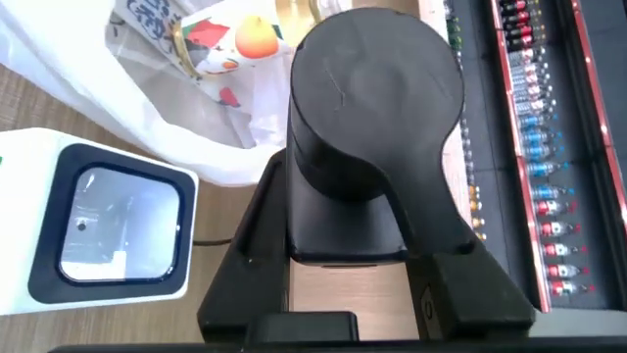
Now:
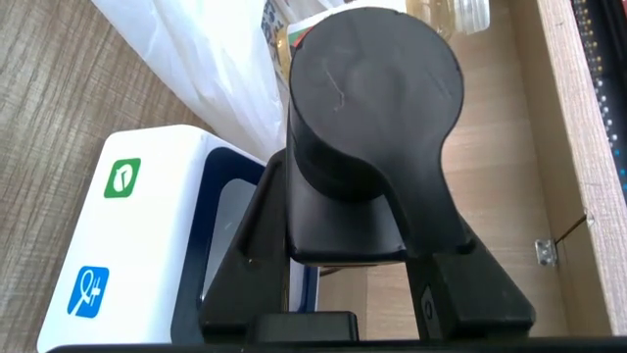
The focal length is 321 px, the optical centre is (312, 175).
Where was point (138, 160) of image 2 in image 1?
[2, 159]
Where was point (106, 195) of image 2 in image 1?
out of view
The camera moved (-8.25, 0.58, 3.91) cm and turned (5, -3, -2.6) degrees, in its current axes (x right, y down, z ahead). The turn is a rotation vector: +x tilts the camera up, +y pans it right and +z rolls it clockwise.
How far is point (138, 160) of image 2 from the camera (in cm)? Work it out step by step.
Match in image 1: (2, 159)
Lens distortion: small
Without the rotation = (2, 159) rotated by (-5, 3, 2.6) degrees = (34, 174)
Parallax in x = 34 - 138 = -104 px
Pixels from centre = 34 - 312 = -278 px
Depth = (focal length * move right - pixels from centre * move ahead) / parallax = (321 * (-8.25) - (-278) * 3.91) / (-104) = (-2648.25 - (-1086.98)) / (-104) = -1561.27 / (-104) = 15.0 cm
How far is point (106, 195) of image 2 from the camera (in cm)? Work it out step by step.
Match in image 1: out of view, so can't triangulate
Depth by eye: about 14.3 cm
